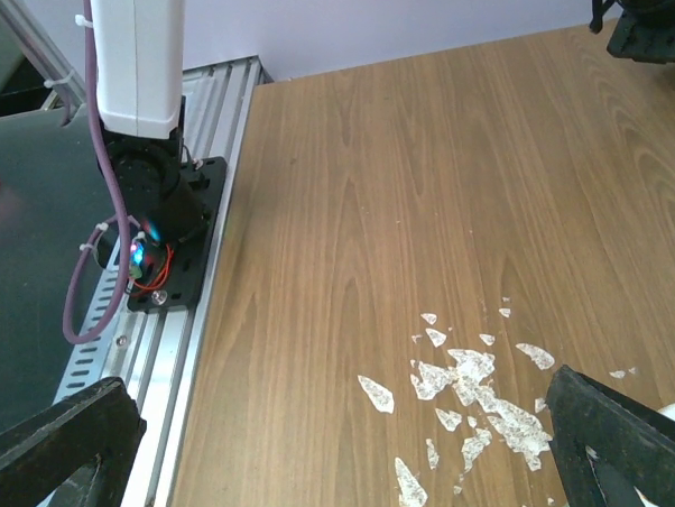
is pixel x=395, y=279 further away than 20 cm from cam yes
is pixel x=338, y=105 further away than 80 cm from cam no
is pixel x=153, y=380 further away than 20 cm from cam yes
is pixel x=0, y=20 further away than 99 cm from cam no
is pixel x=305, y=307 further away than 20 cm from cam yes
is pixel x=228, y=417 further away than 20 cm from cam yes
